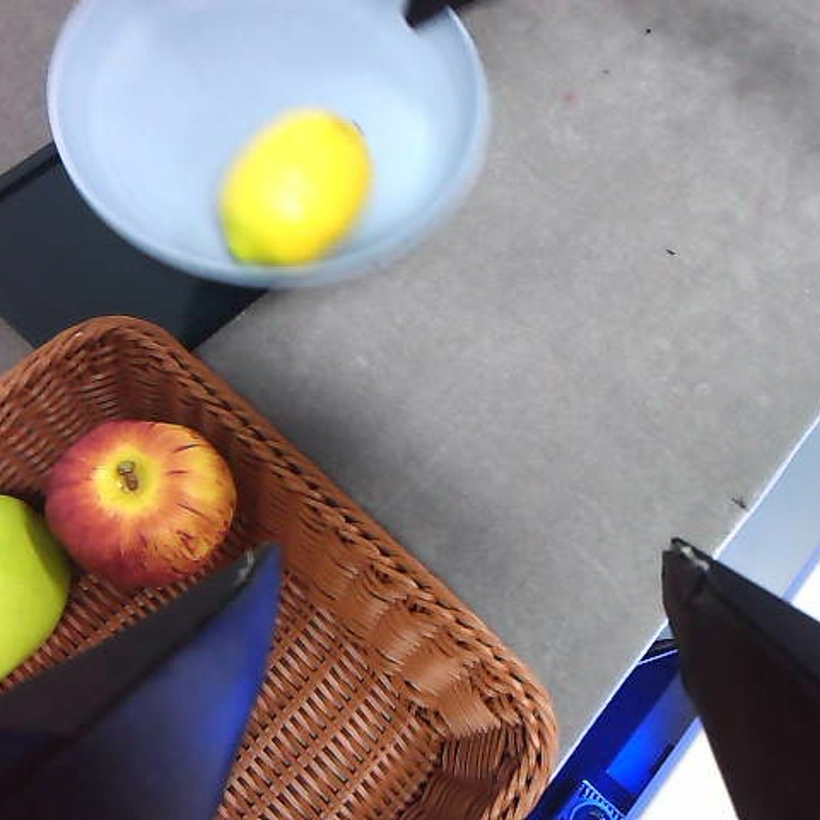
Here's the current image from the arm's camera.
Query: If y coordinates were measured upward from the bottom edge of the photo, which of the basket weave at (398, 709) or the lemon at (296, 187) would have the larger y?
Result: the lemon
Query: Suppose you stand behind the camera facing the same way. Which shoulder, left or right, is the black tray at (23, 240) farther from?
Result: right
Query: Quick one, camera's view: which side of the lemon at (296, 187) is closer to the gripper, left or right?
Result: right
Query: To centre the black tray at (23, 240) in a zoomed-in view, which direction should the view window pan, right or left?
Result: left
